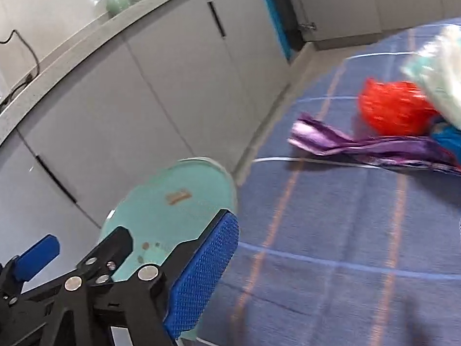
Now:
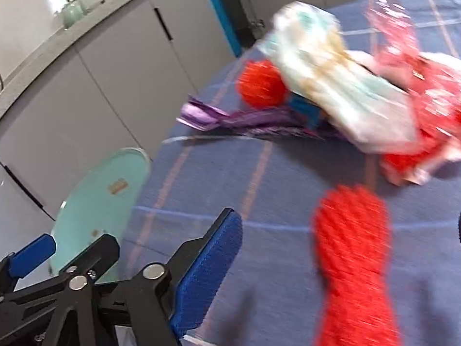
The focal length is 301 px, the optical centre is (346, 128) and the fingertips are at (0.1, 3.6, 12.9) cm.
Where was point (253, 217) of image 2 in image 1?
[402, 264]
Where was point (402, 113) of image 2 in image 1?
out of view
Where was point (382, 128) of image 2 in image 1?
out of view
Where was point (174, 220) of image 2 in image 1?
[294, 264]
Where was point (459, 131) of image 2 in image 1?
out of view
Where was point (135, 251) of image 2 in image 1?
[243, 300]
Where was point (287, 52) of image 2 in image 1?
[455, 82]
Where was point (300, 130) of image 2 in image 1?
[449, 167]
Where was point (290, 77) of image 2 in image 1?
out of view
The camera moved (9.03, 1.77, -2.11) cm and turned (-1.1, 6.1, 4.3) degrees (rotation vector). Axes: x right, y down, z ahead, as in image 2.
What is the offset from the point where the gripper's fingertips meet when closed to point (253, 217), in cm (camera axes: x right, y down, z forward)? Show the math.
In image 1: (402, 264)
Lens distortion: too large to triangulate
Estimated depth: about 20.1 cm
Right of the camera: about -6.6 cm
Down from the camera: about 6.3 cm
Offset = (right, down, depth) - fingertips = (-6.6, 6.3, 20.1) - (0.1, 3.6, 12.9) = (-6.7, 2.7, 7.2) cm
Is that point where the fingertips would close? no
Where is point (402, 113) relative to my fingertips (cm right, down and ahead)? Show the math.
In image 1: out of view, so can't triangulate
Estimated depth: about 17.3 cm
Right of the camera = (x - centre x) * depth / focal length = (402 - 346) * 17.3 / 301 = 3.2 cm
Down from the camera = (y - centre y) * depth / focal length = (113 - 128) * 17.3 / 301 = -0.9 cm
Offset = (right, down, depth) - fingertips = (3.2, -0.9, 17.3) - (0.1, 3.6, 12.9) = (3.1, -4.5, 4.4) cm
Is that point where the fingertips would close? no
